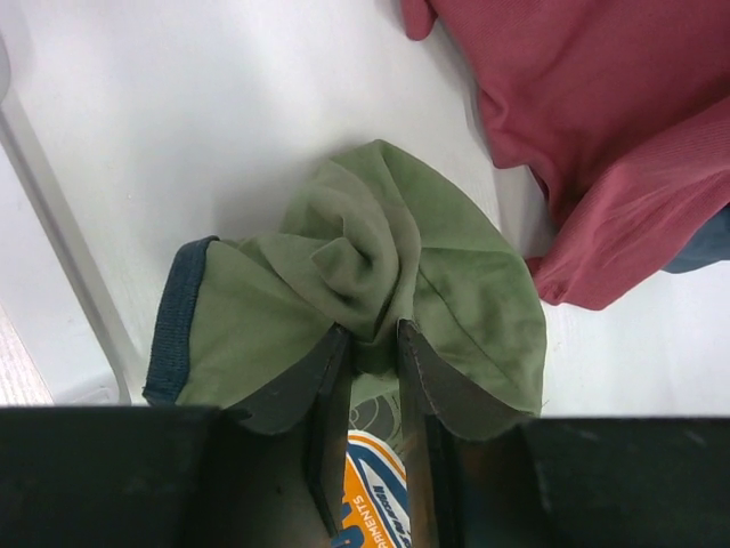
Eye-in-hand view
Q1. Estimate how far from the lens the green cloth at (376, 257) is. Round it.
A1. Approx. 16cm

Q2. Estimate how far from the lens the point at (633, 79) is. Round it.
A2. Approx. 25cm

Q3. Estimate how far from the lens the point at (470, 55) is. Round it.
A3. Approx. 27cm

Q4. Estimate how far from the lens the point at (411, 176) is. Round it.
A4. Approx. 24cm

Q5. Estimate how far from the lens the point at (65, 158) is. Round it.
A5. Approx. 22cm

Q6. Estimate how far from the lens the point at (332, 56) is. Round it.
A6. Approx. 27cm

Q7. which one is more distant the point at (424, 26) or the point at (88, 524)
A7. The point at (424, 26)

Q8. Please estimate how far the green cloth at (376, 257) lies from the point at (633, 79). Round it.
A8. Approx. 20cm

